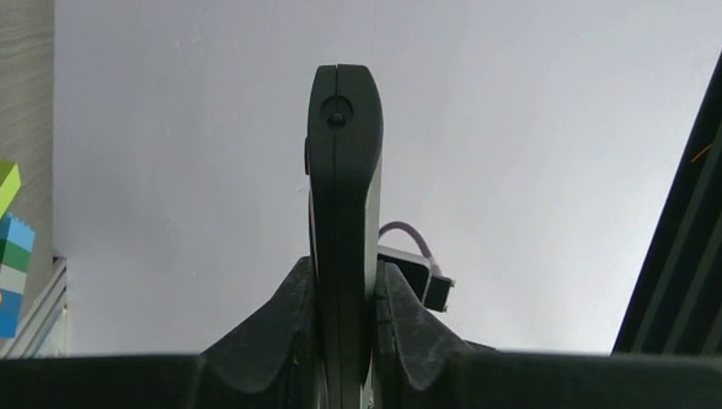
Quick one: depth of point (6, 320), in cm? About 44 cm.
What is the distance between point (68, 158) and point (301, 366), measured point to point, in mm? Best guess: 680 mm.
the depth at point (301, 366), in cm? I'd estimate 8 cm.
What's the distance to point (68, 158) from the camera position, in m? Estimated at 0.66 m.
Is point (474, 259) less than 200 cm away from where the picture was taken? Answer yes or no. Yes.
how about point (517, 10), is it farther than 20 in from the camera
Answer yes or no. Yes.
